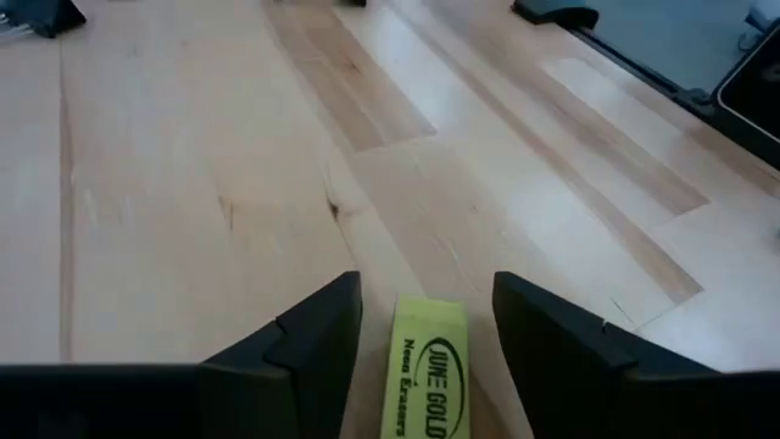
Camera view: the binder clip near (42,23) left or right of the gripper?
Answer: left
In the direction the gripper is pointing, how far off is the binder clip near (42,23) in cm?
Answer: 11.9
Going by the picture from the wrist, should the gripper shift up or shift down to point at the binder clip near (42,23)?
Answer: up
